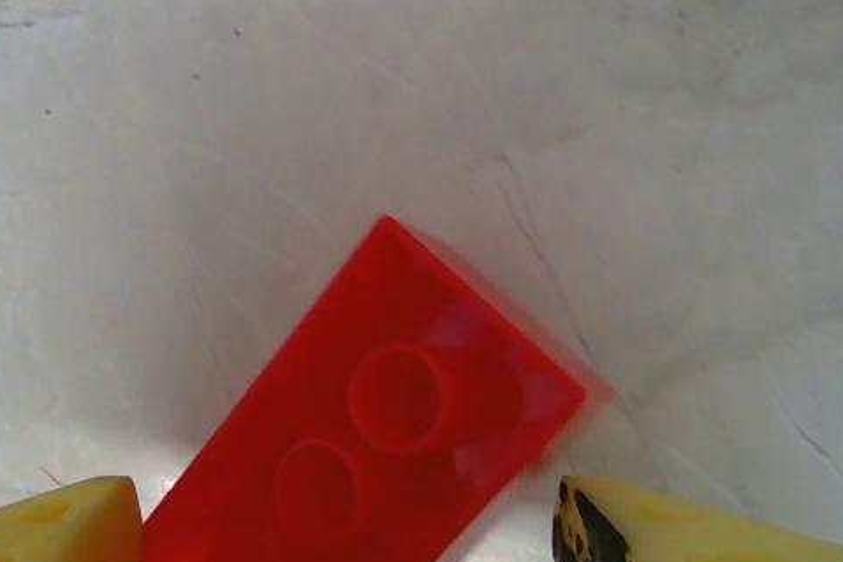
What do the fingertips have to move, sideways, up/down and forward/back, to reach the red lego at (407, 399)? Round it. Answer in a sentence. Go 1 centimeter to the right, 2 centimeters up and 0 centimeters back.
